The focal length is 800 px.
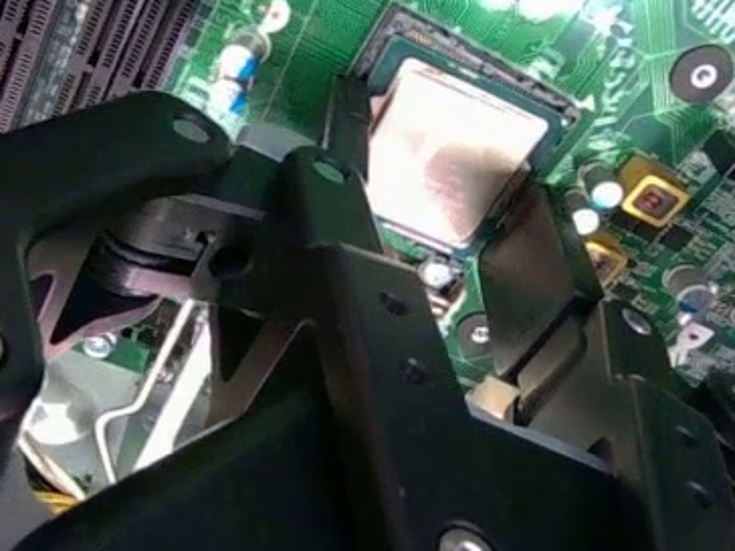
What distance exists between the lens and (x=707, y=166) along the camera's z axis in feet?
0.534

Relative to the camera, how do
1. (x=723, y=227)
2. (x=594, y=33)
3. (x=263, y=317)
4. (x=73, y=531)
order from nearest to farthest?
(x=73, y=531)
(x=263, y=317)
(x=594, y=33)
(x=723, y=227)

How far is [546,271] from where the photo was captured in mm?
137

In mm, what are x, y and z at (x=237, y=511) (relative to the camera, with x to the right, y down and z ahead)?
(-11, 20, 68)

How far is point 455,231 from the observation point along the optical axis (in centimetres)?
16.3

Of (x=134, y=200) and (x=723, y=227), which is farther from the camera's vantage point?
(x=723, y=227)

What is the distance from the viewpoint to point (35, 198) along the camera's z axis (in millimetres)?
84

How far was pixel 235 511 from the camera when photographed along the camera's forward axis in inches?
2.66

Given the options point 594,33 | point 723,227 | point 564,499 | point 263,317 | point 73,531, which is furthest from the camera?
point 723,227

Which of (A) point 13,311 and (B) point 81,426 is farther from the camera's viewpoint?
(B) point 81,426

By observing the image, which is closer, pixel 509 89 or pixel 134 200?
pixel 134 200

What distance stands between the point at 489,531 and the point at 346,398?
0.018m

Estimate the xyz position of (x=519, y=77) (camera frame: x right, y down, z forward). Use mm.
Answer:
(29, -37, 147)

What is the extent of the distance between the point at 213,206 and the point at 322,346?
0.031 m

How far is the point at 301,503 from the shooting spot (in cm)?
7.1

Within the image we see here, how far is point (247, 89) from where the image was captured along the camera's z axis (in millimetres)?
146

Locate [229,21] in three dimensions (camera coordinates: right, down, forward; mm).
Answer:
(-25, -46, 141)

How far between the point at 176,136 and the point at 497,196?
0.246ft

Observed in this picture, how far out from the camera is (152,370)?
0.169 meters

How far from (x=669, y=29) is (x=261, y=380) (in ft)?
0.330

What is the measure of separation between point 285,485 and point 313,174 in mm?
51

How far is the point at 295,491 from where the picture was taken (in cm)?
7.2

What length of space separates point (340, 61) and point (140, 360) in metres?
0.090
